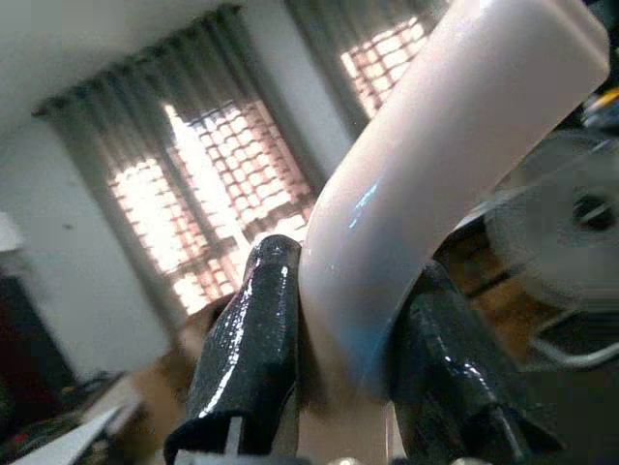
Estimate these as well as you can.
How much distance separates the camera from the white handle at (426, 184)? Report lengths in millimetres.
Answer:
It's about 63 millimetres away.
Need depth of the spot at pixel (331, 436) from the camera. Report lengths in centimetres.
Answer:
Looks like 7.5 centimetres.
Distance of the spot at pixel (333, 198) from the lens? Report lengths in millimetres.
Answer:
The depth is 67 millimetres.
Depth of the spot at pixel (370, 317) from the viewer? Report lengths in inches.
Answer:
It's about 2.6 inches away.
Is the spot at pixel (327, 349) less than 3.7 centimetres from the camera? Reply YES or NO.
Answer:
NO
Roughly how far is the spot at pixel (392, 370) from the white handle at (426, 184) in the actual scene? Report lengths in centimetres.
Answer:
It's about 3.3 centimetres.
